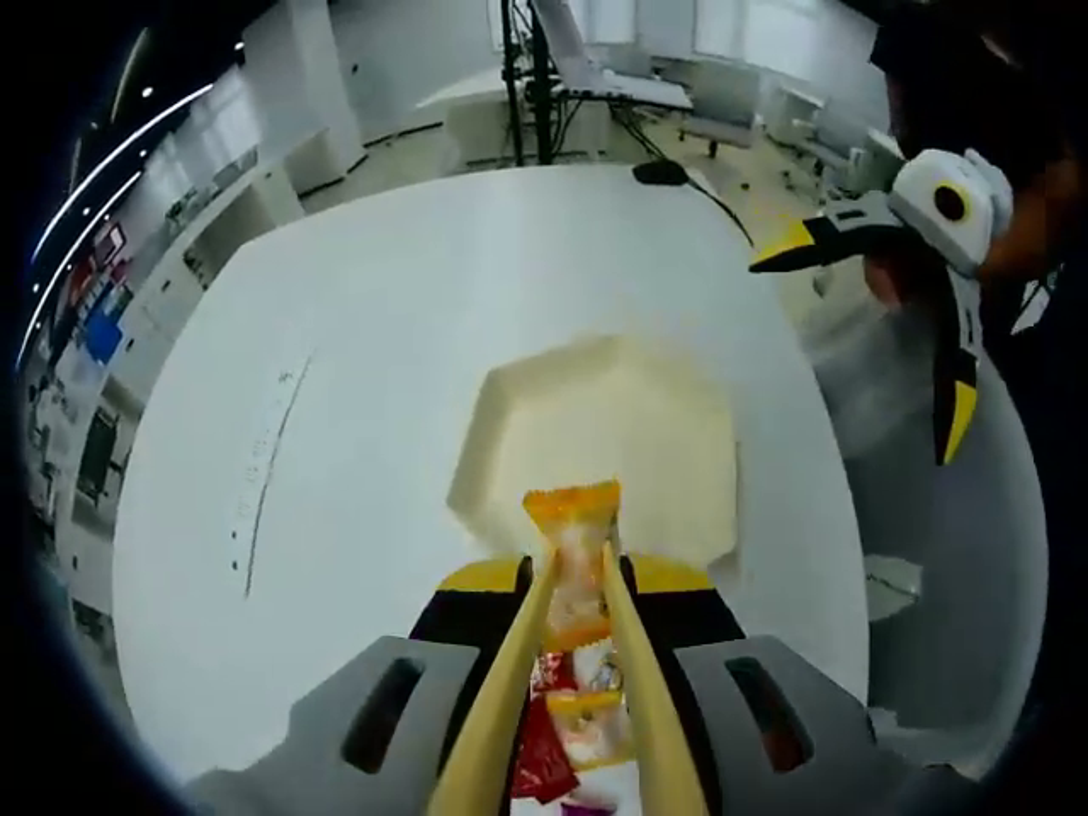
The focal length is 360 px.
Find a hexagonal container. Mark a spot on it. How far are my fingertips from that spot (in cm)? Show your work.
Where the fingertips would meet: pixel (564, 541), depth: about 12.4 cm
Hexagonal container: pixel (680, 424), depth: about 28.4 cm
Ahead = object depth - fingertip depth = 28.4 - 12.4 = 16.0 cm
Right of the fingertips: about 9.1 cm
Down from the fingertips: about -3.3 cm
Straight-line distance = sqrt(ahead^2 + right^2 + down^2) = sqrt(16.0^2 + 9.1^2 + (-3.3)^2) = 18.7 cm
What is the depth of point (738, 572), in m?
0.225
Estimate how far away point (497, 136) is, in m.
1.698
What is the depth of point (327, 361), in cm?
34.6
